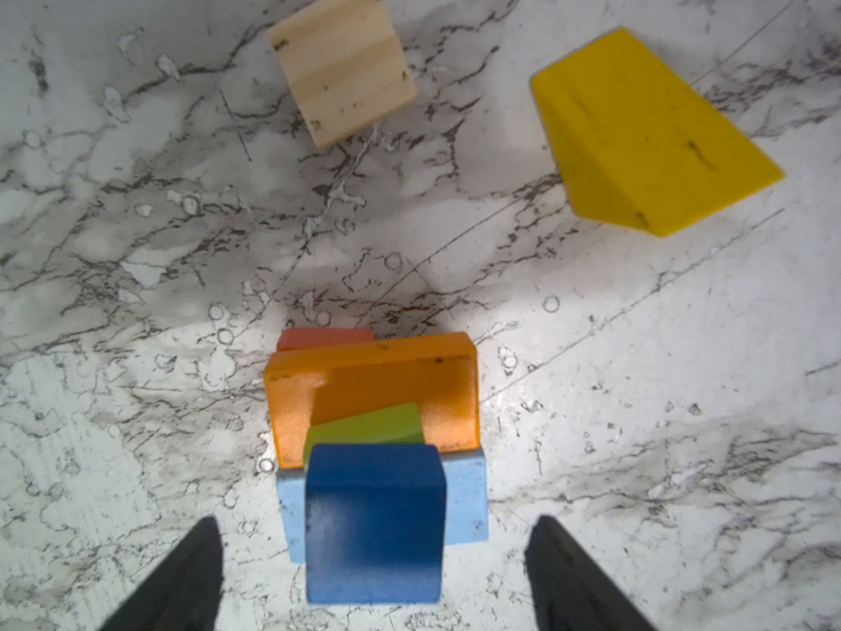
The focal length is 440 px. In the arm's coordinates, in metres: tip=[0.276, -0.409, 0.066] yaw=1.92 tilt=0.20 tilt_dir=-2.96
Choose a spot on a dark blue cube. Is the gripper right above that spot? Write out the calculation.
Dark blue cube: pixel (375, 522)
Going straight down, the gripper lands at: (367, 548)
Error right in the picture ≈ 0.002 m
Error up in the picture ≈ 0.006 m
Picture right, in the arm's axes = (cos(yaw), sin(yaw)) = (cos(1.92), sin(1.92)) = (-0.342, 0.940)
Picture up, in the arm's axes = (-sin(yaw), cos(yaw)) = (-0.940, -0.342)
Move = error right * picture right + error up * picture up = 0.002 * (-0.342, 0.940) + 0.006 * (-0.940, -0.342) = (-0.006, 0.000) m
New position = tip + move = (0.276, -0.409) + (-0.006, 0.000) = (0.270, -0.409) m
Distance to move = sqrt((-0.006)^2 + 0.000^2) = 0.006 m
Lined up (within 0.02 m)? 0.006 < 0.02, so yes
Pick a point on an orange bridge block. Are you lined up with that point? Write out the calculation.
Orange bridge block: pixel (378, 381)
Going straight down, the gripper lands at: (367, 548)
Error right in the picture ≈ 0.005 m
Error up in the picture ≈ 0.022 m
Picture right, in the arm's axes = (cos(yaw), sin(yaw)) = (cos(1.92), sin(1.92)) = (-0.342, 0.940)
Picture up, in the arm's axes = (-sin(yaw), cos(yaw)) = (-0.940, -0.342)
Move = error right * picture right + error up * picture up = 0.005 * (-0.342, 0.940) + 0.022 * (-0.940, -0.342) = (-0.022, -0.003) m
New position = tip + move = (0.276, -0.409) + (-0.022, -0.003) = (0.254, -0.412) m
Distance to move = sqrt((-0.022)^2 + (-0.003)^2) = 0.022 m
Lined up (within 0.02 m)? 0.022 >= 0.02, so no
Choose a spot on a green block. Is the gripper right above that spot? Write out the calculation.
Green block: pixel (367, 428)
Going straight down, the gripper lands at: (367, 548)
Error right in the picture ≈ 0.002 m
Error up in the picture ≈ 0.013 m
Picture right, in the arm's axes = (cos(yaw), sin(yaw)) = (cos(1.92), sin(1.92)) = (-0.342, 0.940)
Picture up, in the arm's axes = (-sin(yaw), cos(yaw)) = (-0.940, -0.342)
Move = error right * picture right + error up * picture up = 0.002 * (-0.342, 0.940) + 0.013 * (-0.940, -0.342) = (-0.013, -0.003) m
New position = tip + move = (0.276, -0.409) + (-0.013, -0.003) = (0.263, -0.412) m
Distance to move = sqrt((-0.013)^2 + (-0.003)^2) = 0.013 m
Lined up (within 0.02 m)? 0.013 < 0.02, so yes
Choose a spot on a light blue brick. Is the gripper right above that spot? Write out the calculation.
Light blue brick: pixel (466, 503)
Going straight down, the gripper lands at: (367, 548)
Error right in the picture ≈ 0.030 m
Error up in the picture ≈ -0.014 m (measured parallel to the ground, though from here the point appears above the landing spot)
Picture right, in the arm's axes = (cos(yaw), sin(yaw)) = (cos(1.92), sin(1.92)) = (-0.342, 0.940)
Picture up, in the arm's axes = (-sin(yaw), cos(yaw)) = (-0.940, -0.342)
Move = error right * picture right + error up * picture up = 0.030 * (-0.342, 0.940) + (-0.014) * (-0.940, -0.342) = (0.003, 0.033) m
New position = tip + move = (0.276, -0.409) + (0.003, 0.033) = (0.279, -0.376) m
Distance to move = sqrt(0.003^2 + 0.033^2) = 0.033 m
Lined up (within 0.02 m)? 0.033 >= 0.02, so no
